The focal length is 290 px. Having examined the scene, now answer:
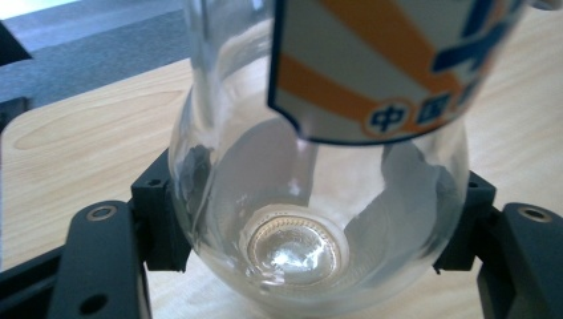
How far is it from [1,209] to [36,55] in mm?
1396

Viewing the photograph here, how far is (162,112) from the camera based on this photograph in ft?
0.81

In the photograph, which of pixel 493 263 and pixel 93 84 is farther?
pixel 93 84

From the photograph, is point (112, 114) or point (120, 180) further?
point (112, 114)

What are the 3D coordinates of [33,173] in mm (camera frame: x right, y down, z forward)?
(-190, 10, 219)

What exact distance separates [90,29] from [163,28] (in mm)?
330

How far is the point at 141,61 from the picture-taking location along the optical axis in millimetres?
1195

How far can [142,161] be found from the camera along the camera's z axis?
0.731 feet

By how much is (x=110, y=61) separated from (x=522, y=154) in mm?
1386

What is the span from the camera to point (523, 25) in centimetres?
29.5

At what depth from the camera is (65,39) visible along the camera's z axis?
126.2cm

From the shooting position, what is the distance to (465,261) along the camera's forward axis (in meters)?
0.09

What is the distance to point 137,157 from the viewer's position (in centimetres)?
22.5

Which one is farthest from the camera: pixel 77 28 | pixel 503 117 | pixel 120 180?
pixel 77 28

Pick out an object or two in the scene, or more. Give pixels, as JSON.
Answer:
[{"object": "clear plastic bottle", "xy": [319, 200]}]

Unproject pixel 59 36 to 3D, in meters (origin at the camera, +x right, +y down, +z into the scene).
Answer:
(-0.988, -0.547, 1.269)

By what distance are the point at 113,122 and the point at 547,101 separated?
371mm

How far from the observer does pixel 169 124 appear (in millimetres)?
240
